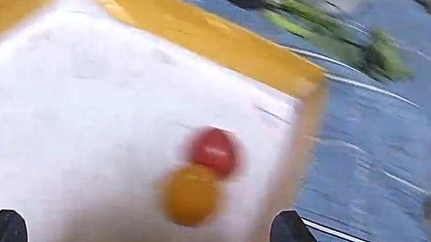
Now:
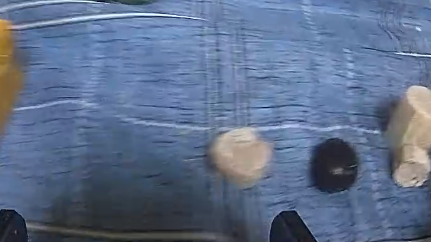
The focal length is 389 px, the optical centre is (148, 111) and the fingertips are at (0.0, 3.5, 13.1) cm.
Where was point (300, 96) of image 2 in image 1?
out of view
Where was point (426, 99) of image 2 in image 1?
out of view
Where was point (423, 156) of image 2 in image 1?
out of view
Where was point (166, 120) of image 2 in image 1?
[401, 177]
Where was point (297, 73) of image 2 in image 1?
out of view
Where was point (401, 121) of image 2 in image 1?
out of view
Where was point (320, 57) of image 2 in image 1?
out of view
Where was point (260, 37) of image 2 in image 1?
out of view
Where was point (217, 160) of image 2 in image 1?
out of view
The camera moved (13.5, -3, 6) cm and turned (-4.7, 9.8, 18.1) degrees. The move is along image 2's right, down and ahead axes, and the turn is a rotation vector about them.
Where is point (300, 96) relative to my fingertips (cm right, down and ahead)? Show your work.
Match in image 1: out of view, so can't triangulate
Depth by eye ≈ 20.4 cm
Right of the camera ≈ 8.5 cm
Down from the camera ≈ -0.9 cm
From the fingertips = (right, down, depth) - fingertips = (8.5, -0.9, 20.4) - (0.0, 3.5, 13.1) = (8.5, -4.4, 7.3) cm
If I closed now, would that point be between the fingertips? no
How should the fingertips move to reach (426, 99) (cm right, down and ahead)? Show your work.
Match in image 1: out of view, so can't triangulate
Depth by eye ≈ 17.4 cm
Right of the camera ≈ 15.4 cm
Down from the camera ≈ -0.7 cm
From the fingertips = (right, down, depth) - fingertips = (15.4, -0.7, 17.4) - (0.0, 3.5, 13.1) = (15.4, -4.2, 4.3) cm
If I closed now, would that point be between the fingertips? no
